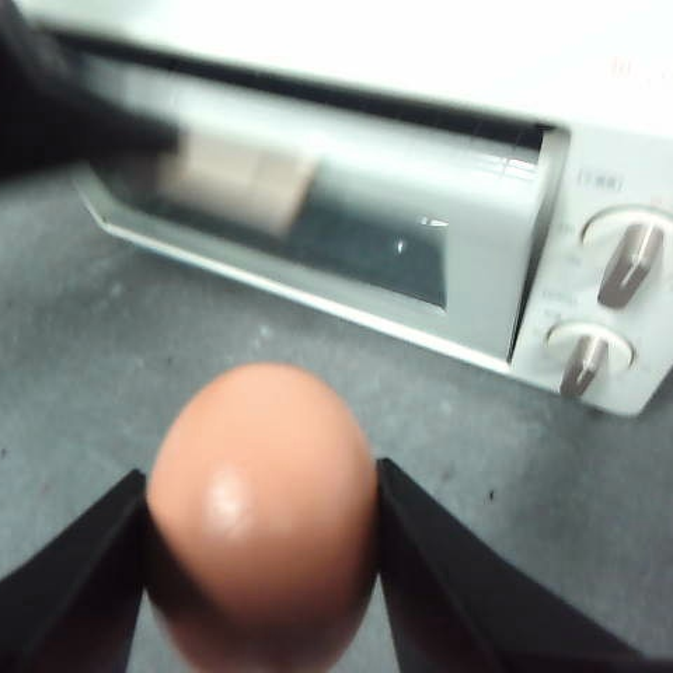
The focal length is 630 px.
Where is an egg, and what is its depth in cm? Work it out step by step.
Position in the image: (264, 483)
Opposite edges: (150, 517), (375, 517)
Size in the image = 375 - 150 = 225 px
Real size: about 3.6 cm
Depth = focal length * real size / size in the image = 630 * 3.6 / 225 = 10.1 cm
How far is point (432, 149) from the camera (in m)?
0.24
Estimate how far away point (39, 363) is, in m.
0.45
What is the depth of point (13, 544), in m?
0.38
